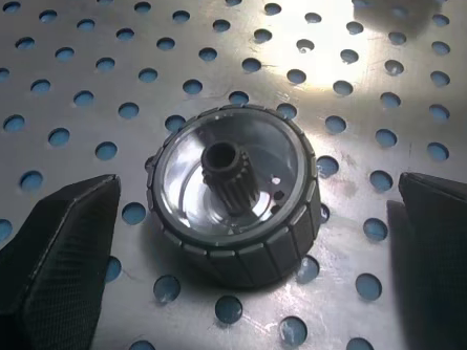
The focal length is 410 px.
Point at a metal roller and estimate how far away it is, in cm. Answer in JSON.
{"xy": [234, 193], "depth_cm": 8.1}
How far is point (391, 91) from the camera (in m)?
0.129
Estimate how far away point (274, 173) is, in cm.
8.7
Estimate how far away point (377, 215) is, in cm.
10.6
